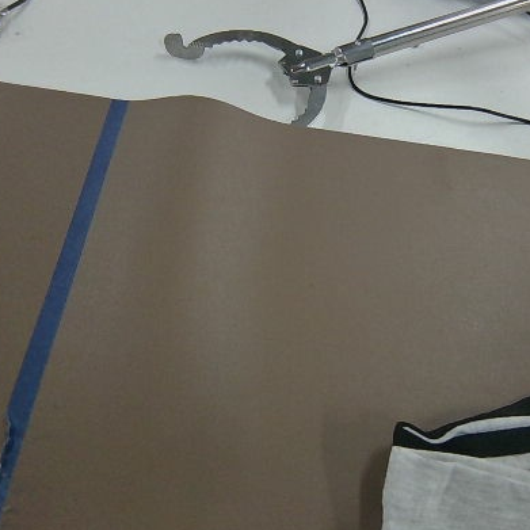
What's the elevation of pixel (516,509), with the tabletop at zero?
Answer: 0.0 inches
